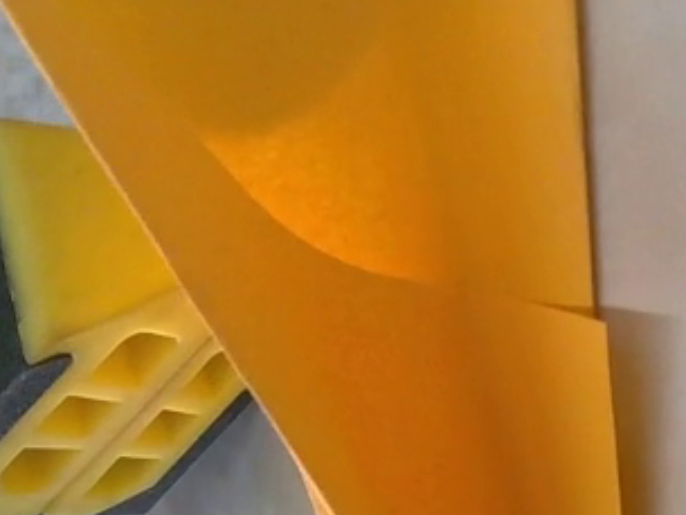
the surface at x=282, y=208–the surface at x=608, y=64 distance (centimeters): 3.6
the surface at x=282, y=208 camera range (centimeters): 9.4
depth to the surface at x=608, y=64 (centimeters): 7.9
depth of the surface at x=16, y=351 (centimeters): 11.4
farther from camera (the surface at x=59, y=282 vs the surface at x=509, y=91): surface at x=59, y=282
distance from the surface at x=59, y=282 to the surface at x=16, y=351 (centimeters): 1.0
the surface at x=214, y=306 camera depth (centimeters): 8.6
